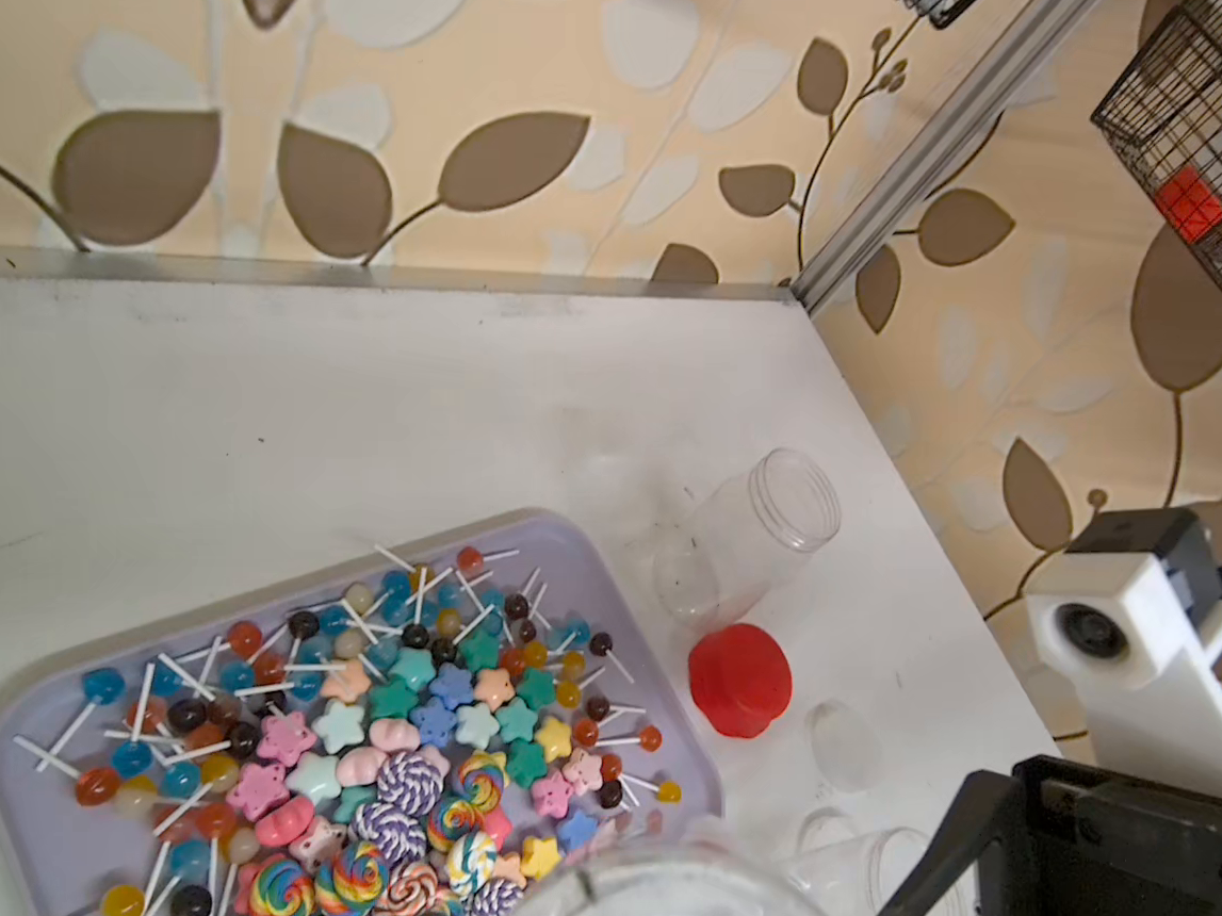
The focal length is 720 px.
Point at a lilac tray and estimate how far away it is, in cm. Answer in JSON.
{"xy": [66, 852], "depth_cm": 28.3}
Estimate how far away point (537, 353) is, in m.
0.56
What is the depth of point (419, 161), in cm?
47.7
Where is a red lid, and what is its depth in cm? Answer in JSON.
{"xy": [740, 681], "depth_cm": 47.5}
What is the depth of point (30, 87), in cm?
34.1
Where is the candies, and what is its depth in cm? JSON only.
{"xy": [364, 773], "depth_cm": 34.0}
